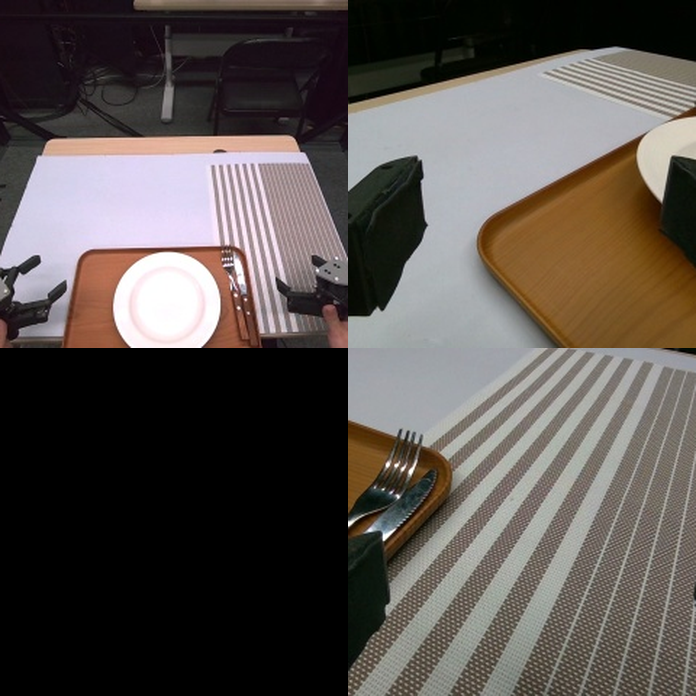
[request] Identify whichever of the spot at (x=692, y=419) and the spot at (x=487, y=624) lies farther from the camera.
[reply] spot at (x=692, y=419)
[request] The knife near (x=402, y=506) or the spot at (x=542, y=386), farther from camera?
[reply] spot at (x=542, y=386)
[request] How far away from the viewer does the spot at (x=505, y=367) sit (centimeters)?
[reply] 34.6
